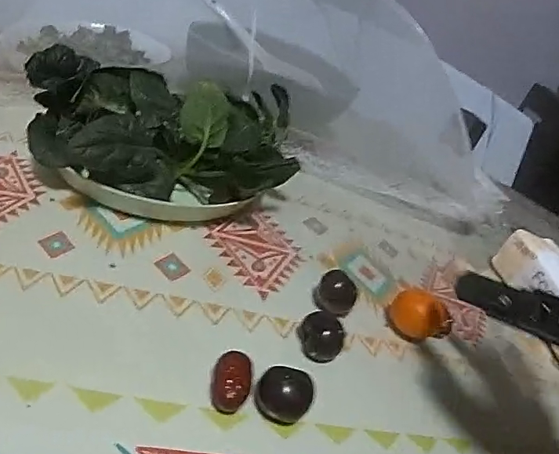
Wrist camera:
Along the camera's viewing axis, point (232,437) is 0.205 metres out.
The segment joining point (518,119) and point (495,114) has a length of 0.070 metres.
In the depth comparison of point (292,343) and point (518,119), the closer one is point (292,343).
